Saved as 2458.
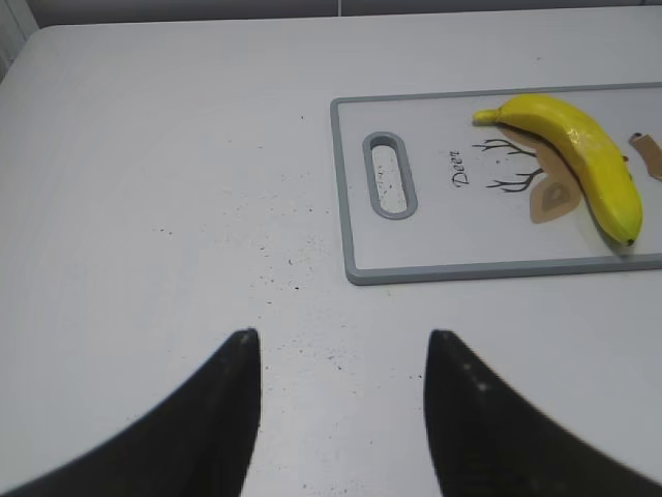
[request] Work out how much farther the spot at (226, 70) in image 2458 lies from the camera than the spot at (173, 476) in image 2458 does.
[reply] 487 mm
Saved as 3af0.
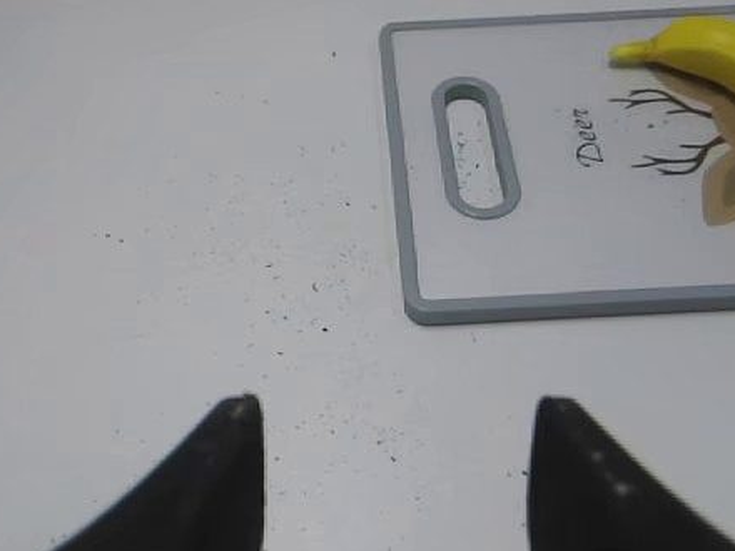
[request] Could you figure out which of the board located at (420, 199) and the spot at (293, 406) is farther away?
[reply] the board located at (420, 199)
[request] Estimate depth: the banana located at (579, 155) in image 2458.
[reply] 423 mm
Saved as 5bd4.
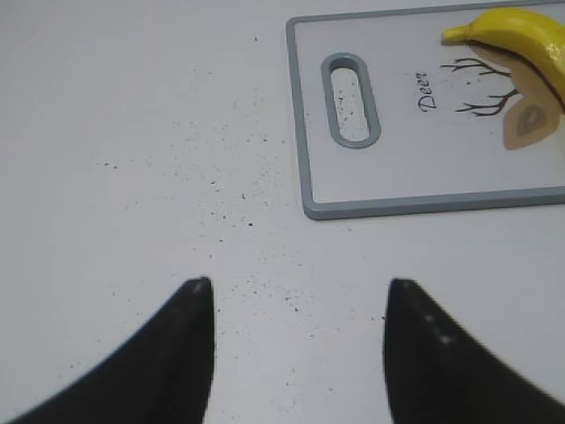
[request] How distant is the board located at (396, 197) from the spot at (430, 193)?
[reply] 25 mm
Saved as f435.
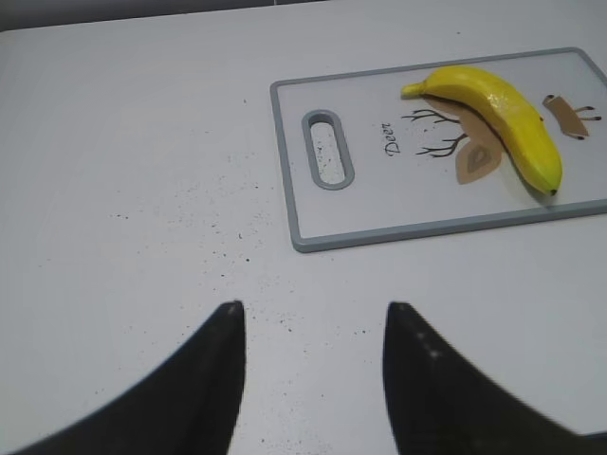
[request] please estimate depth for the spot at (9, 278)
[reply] 380 mm
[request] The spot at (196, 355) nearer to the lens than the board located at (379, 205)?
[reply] yep
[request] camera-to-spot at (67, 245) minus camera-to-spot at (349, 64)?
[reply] -135 mm
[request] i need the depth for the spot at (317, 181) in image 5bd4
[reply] 395 mm
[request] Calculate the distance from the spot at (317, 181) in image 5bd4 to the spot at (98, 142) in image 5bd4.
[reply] 180 mm
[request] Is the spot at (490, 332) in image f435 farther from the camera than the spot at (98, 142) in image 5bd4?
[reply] nope
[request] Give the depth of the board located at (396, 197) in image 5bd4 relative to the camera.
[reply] 381 mm
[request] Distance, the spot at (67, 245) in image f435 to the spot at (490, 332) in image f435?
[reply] 345 mm
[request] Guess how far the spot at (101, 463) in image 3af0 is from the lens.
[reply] 350 mm
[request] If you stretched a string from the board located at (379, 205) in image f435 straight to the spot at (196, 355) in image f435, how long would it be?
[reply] 327 mm
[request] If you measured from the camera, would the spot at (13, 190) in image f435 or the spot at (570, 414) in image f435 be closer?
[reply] the spot at (570, 414) in image f435
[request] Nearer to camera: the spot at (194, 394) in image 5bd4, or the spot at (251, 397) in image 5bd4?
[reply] the spot at (194, 394) in image 5bd4
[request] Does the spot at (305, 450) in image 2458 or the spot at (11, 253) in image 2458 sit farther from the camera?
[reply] the spot at (11, 253) in image 2458
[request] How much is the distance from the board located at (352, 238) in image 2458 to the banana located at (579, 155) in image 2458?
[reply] 201 mm
